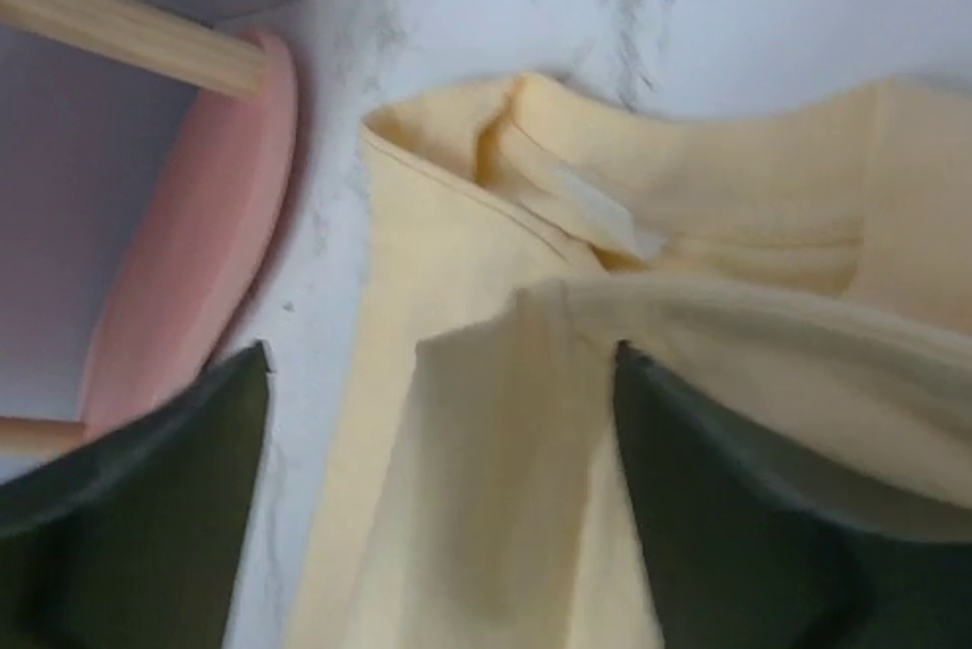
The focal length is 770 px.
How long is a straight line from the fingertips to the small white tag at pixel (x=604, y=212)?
My estimate: 0.087 m.
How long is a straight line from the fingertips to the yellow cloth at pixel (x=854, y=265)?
My estimate: 0.088 m.
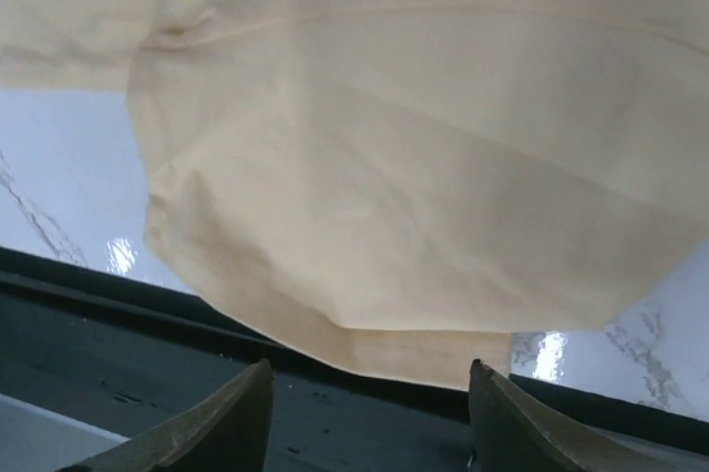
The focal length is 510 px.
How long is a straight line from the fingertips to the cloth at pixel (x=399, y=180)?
My estimate: 0.081 m.
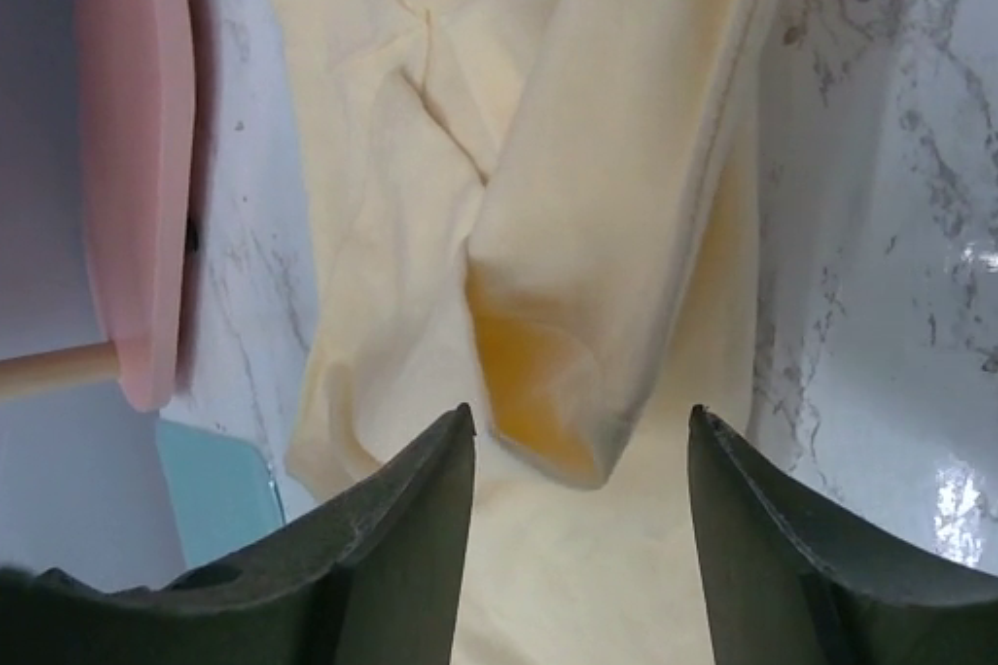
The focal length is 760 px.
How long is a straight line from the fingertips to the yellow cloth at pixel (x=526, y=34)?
My estimate: 0.094 m.
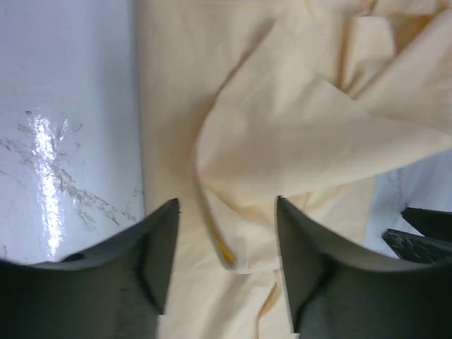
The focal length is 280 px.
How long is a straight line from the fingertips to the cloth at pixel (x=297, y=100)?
My estimate: 0.109 m.
